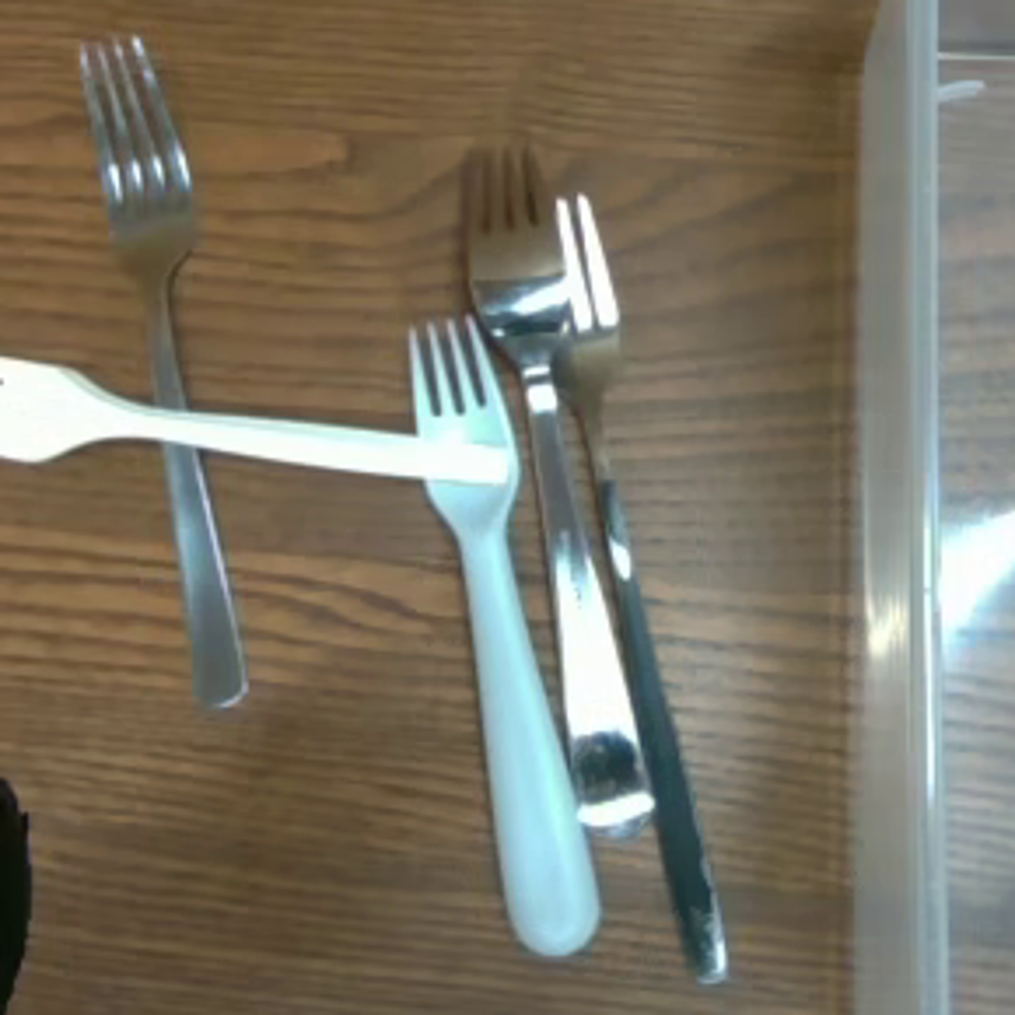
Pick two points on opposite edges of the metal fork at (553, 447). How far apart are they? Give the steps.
Real size ≈ 18.7 cm
Edges: (492, 155), (633, 830)
Size in the image = √((633 - 492)² + (830 - 155)²) = 690 px
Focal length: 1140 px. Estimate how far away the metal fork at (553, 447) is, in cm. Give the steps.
Depth = focal length × real size / size in the image = 1140 × 18.7 / 690 = 30.9 cm
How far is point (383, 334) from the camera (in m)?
0.315
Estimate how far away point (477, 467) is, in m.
0.299
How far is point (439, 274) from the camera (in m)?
0.319
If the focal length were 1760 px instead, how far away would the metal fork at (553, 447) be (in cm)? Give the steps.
Depth = focal length × real size / size in the image = 1760 × 18.7 / 690 = 47.7 cm
